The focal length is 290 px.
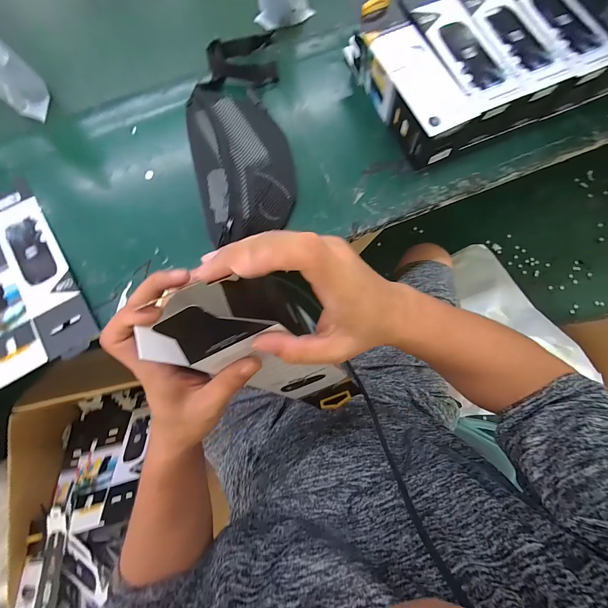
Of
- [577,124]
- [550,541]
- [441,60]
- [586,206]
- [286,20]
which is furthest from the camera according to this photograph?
[586,206]

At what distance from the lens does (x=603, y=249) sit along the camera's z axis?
4.019 ft

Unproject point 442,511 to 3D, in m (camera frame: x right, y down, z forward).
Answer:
(0.118, 0.177, 0.247)

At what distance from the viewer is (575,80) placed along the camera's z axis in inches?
16.63

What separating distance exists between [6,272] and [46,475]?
0.621 m

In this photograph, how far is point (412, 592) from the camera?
0.657 ft

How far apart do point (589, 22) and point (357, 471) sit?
71.1 centimetres

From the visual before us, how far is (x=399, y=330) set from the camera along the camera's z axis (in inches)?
9.11

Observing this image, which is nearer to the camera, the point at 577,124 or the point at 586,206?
the point at 577,124

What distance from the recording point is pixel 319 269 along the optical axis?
0.155m

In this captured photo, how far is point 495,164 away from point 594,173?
4.410 ft

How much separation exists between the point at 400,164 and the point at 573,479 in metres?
0.435

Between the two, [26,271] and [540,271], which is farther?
[540,271]

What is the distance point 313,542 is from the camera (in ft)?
0.806

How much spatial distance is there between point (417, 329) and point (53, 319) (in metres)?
0.498

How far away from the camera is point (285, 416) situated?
503 millimetres

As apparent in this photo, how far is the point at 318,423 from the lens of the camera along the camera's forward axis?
16.86 inches

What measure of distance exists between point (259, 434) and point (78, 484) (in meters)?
0.523

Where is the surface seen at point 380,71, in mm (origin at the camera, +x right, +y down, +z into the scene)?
(115, -348, 432)

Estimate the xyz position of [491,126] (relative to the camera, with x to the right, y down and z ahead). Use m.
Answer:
(0.282, -0.267, 0.434)

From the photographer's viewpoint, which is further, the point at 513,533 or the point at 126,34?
the point at 126,34

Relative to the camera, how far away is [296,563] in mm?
233

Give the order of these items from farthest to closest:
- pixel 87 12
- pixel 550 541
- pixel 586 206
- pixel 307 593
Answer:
1. pixel 586 206
2. pixel 87 12
3. pixel 307 593
4. pixel 550 541
